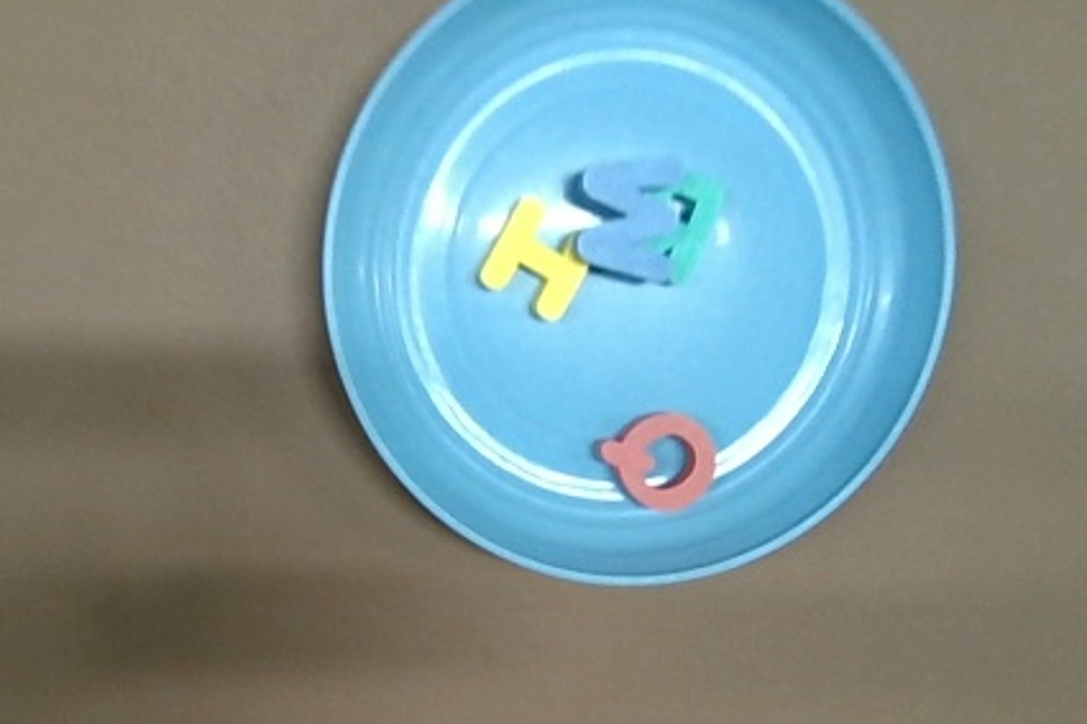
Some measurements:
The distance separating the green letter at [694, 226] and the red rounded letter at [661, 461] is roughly 7.7 cm.
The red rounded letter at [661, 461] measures 3.3 cm across.
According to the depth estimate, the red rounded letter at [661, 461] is 32.6 cm from the camera.
